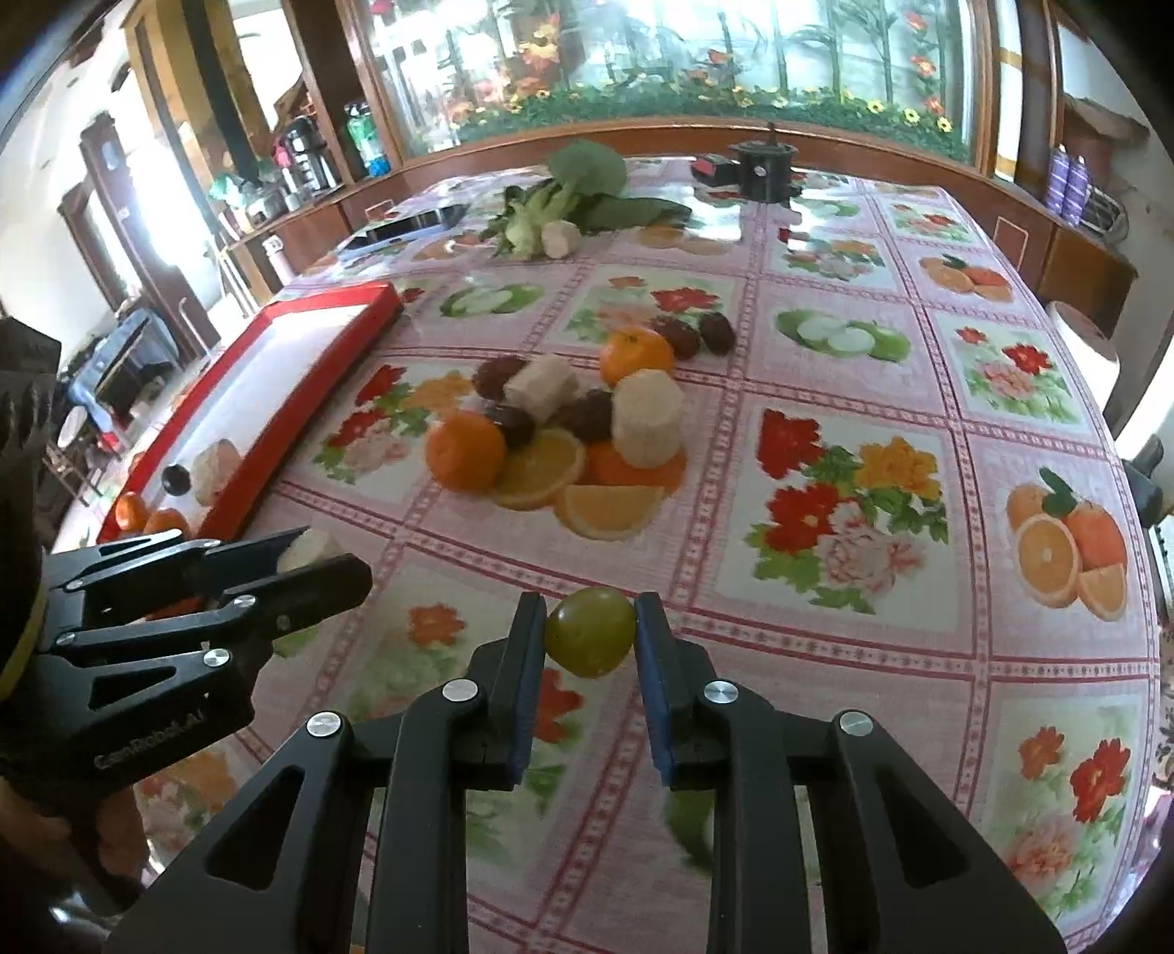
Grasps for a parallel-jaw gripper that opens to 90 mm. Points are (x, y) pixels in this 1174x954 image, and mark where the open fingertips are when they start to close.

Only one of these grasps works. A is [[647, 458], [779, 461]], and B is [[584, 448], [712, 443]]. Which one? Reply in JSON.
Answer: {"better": "B", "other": "finger_hits_object"}

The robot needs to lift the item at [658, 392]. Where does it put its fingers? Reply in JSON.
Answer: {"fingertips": [[588, 445], [708, 435]]}

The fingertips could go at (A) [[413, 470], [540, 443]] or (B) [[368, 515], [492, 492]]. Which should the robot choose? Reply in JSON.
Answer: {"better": "A", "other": "finger_hits_object"}

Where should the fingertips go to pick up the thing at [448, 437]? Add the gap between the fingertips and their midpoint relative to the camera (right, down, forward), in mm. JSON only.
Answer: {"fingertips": [[406, 470], [550, 460]], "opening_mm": 71, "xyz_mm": [-49, -10, 196]}

